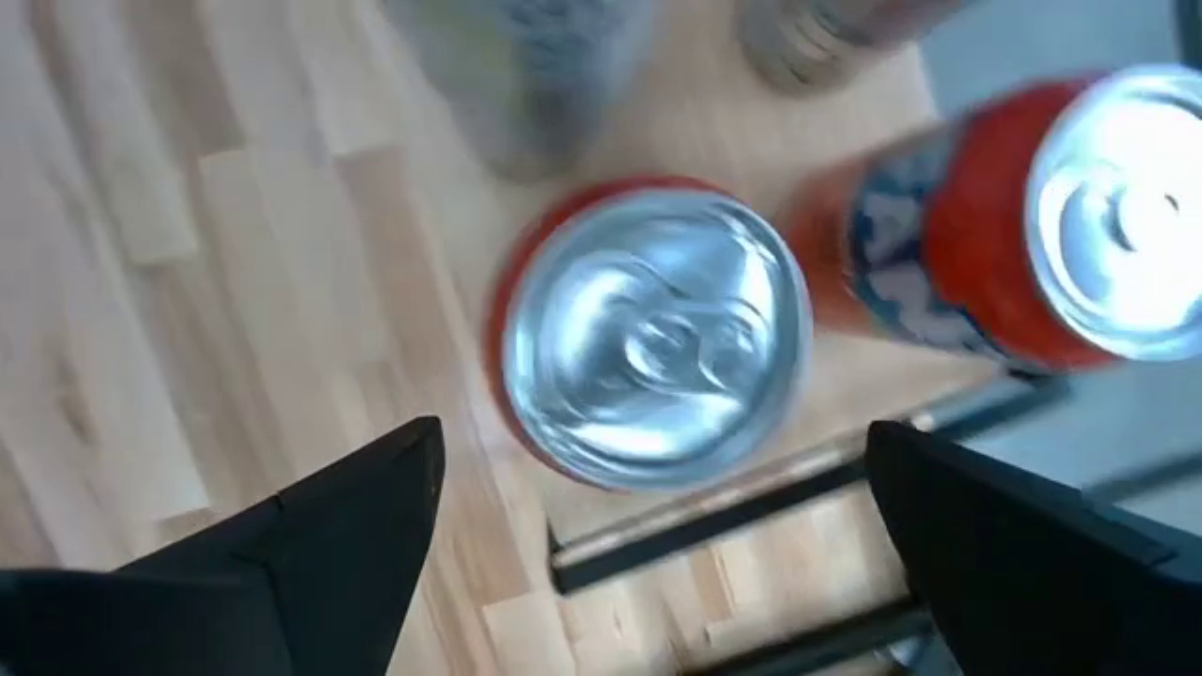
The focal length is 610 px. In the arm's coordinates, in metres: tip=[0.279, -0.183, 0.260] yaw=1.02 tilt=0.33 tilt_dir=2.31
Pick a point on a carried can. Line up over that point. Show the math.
Carried can: at (996, 241)
Spot straight below the gripper: (587, 348)
Offset right in the image ≈ 0.067 m
Offset up in the image ≈ 0.038 m
Image right, in the arm's axes = (cos(yaw), sin(yaw)) = (cos(1.02), sin(1.02)) = (0.523, 0.852)
Image up, in the arm's axes = (-sin(yaw), cos(yaw)) = (-0.852, 0.523)
Move = offset right · image right + offset up · image up = 0.067 · (0.523, 0.852) + 0.038 · (-0.852, 0.523) = (0.003, 0.077) m
Goal = tip + move = (0.279, -0.183) + (0.003, 0.077) = (0.282, -0.106) m
Distance to move = √(0.003² + 0.077²) = 0.077 m
Lined up before the move (within 0.02 m)? 0.077 ≥ 0.02, so no
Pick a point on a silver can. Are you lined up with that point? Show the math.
Silver can: at (528, 59)
Spot straight below the gripper: (587, 348)
Offset right in the image ≈ -0.025 m
Offset up in the image ≈ 0.063 m
Image right, in the arm's axes = (cos(yaw), sin(yaw)) = (cos(1.02), sin(1.02)) = (0.523, 0.852)
Image up, in the arm's axes = (-sin(yaw), cos(yaw)) = (-0.852, 0.523)
Move = offset right · image right + offset up · image up = -0.025 · (0.523, 0.852) + 0.063 · (-0.852, 0.523) = (-0.067, 0.012) m
Goal = tip + move = (0.279, -0.183) + (-0.067, 0.012) = (0.212, -0.171) m
Distance to move = √((-0.067)² + 0.012²) = 0.068 m
Lined up (within 0.02 m)? 0.068 ≥ 0.02, so no
